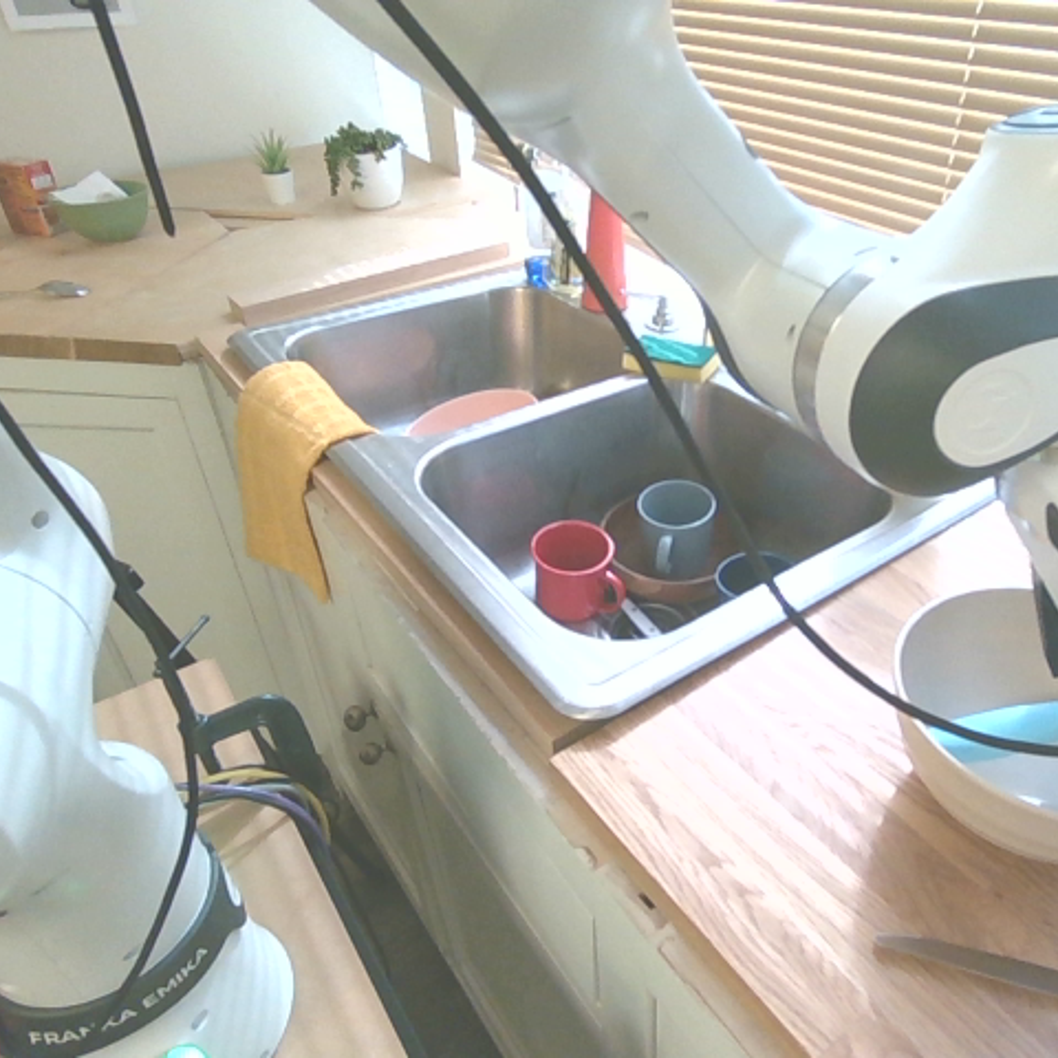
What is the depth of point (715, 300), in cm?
41.5
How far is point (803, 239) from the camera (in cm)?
39.7
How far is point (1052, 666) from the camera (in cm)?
55.0
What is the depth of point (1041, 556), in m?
0.48
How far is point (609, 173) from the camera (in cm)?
35.6
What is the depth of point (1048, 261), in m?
0.32
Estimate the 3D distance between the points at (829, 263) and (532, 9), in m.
0.18
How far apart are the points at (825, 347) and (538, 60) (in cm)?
15.5
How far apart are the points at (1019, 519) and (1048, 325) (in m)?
0.23
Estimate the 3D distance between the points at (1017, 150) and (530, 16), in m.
0.20
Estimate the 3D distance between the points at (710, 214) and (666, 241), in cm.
2.2
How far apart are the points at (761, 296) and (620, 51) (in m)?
0.15
